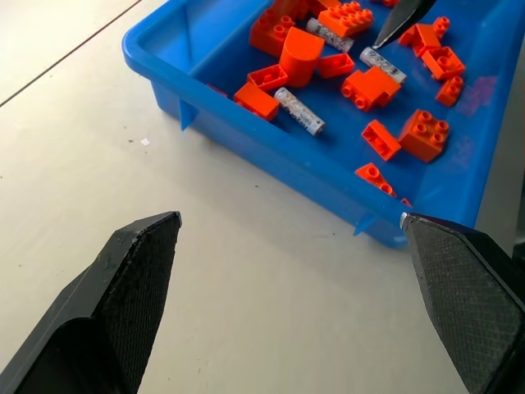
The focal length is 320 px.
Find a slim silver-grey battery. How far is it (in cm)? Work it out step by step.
Position in the image: (316, 28)
Edges: (308, 23), (350, 48)
Apparent size = sqrt((350 - 308)**2 + (48 - 23)**2) = 49 px
Real size ~ 4.4 cm
Distance = focal length * real size / apparent size = 320 * 4.4 / 49 = 28.7 cm
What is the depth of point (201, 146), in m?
0.231
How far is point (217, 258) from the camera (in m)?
0.198
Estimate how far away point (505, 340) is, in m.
0.059
